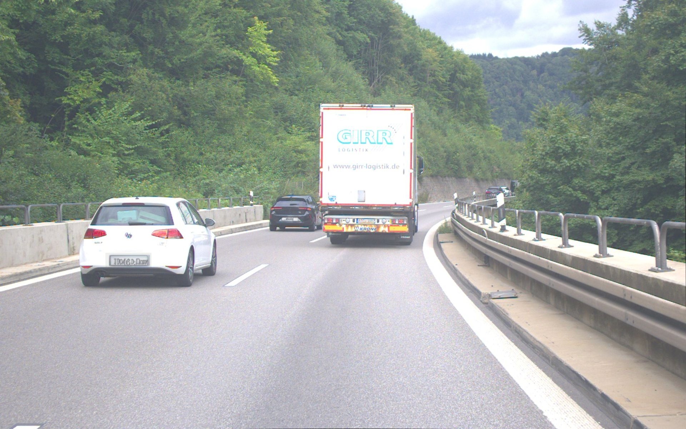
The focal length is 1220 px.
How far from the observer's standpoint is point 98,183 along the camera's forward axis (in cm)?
4705

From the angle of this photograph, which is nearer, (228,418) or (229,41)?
(228,418)

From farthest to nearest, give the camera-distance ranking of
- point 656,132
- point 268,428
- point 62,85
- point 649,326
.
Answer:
point 62,85
point 656,132
point 649,326
point 268,428

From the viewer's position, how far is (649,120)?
2139 inches

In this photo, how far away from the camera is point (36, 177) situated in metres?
41.0

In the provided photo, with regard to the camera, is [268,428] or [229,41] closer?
[268,428]

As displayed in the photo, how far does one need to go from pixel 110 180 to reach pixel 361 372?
37767 millimetres

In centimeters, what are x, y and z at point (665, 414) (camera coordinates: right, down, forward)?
(207, 129, 781)

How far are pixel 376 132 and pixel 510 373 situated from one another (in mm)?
22354

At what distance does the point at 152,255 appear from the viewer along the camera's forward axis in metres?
17.9

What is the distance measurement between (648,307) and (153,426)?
3839mm

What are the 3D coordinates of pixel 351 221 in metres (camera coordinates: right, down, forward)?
(0.28, 0.31, 32.84)

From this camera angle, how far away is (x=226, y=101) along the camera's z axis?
72889 mm

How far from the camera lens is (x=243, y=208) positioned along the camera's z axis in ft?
161

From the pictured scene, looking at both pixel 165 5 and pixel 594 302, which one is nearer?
pixel 594 302

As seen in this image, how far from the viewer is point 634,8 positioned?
79.2m

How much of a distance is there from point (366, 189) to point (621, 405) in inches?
962

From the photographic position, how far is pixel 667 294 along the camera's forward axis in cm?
941

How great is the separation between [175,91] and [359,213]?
118 feet

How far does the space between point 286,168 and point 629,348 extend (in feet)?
218

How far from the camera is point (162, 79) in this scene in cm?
6674

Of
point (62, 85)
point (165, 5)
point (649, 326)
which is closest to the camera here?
point (649, 326)

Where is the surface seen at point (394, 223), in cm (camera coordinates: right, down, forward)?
(143, 37, 3275)
